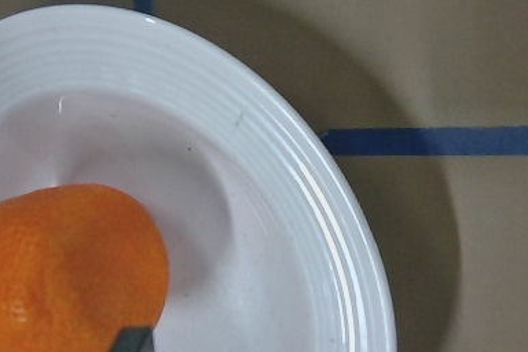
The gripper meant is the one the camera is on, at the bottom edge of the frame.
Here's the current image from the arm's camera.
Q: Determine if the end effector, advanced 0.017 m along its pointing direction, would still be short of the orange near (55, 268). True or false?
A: true
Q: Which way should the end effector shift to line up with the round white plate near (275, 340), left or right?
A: Looks like left.
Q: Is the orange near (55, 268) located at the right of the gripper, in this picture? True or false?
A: false
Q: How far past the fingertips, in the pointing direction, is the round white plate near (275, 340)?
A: Approx. 7.6 cm.
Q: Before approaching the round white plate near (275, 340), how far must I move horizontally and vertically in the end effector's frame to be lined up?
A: Move the gripper 2.1 cm to the left and 3.8 cm down.
